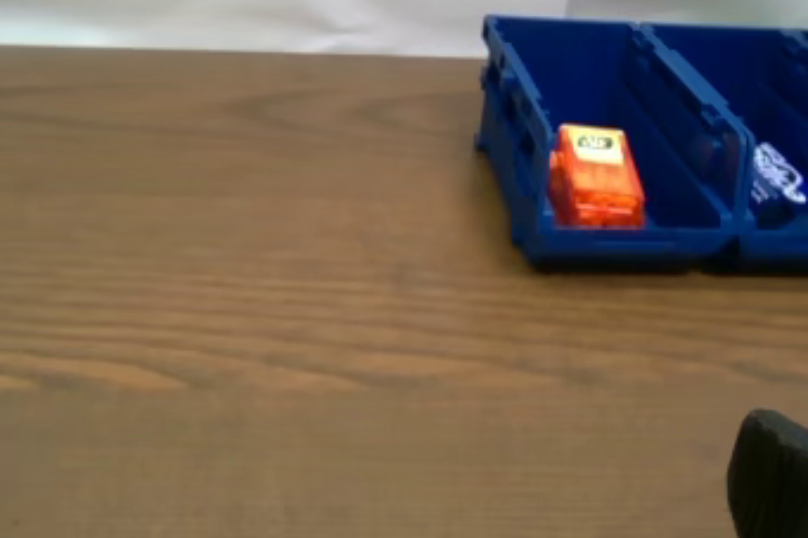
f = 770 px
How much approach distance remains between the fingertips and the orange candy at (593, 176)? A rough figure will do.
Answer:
29 cm
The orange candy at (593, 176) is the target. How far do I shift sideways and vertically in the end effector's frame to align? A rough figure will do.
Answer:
right 11 cm, down 10 cm
